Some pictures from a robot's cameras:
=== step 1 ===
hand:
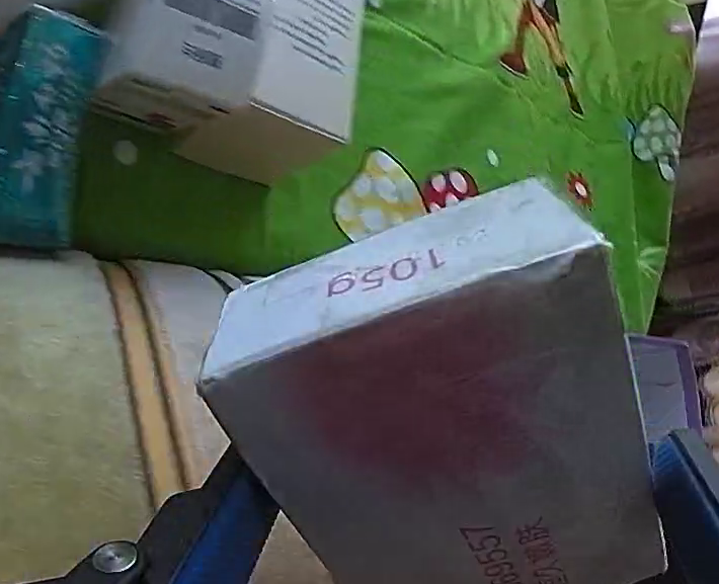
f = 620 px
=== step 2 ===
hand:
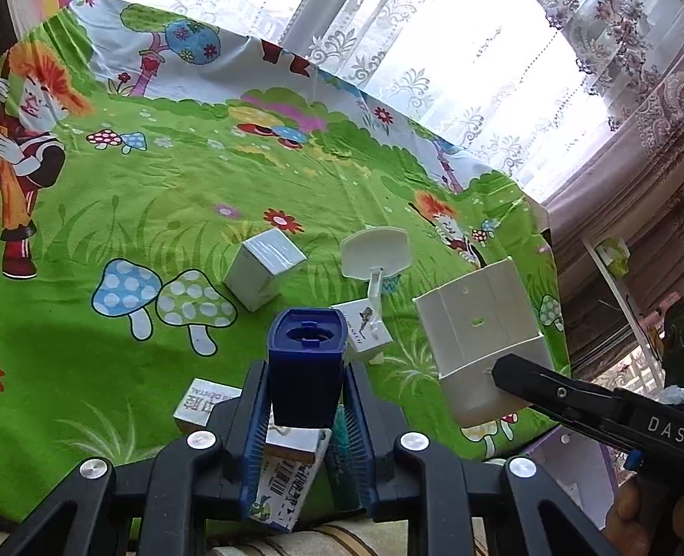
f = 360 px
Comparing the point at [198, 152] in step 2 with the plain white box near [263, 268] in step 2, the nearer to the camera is the plain white box near [263, 268] in step 2.
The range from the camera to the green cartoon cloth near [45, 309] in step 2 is 0.167m.
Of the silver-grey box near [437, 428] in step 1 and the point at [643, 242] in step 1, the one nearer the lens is the silver-grey box near [437, 428] in step 1.
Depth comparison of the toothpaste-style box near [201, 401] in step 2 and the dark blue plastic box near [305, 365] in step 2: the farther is the toothpaste-style box.
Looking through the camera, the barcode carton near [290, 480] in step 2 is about 0.176m away.
